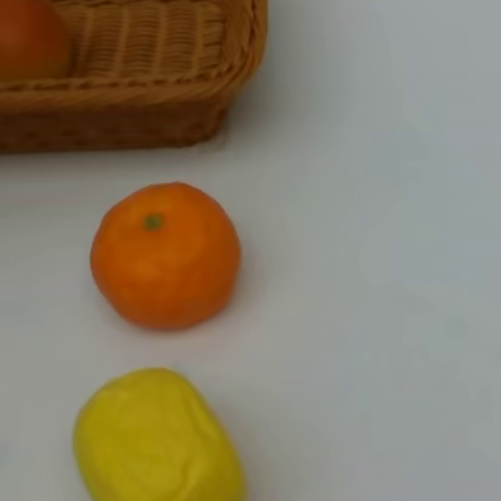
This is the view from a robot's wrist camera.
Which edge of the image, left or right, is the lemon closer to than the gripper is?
left
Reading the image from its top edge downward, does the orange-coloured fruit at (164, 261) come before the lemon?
yes
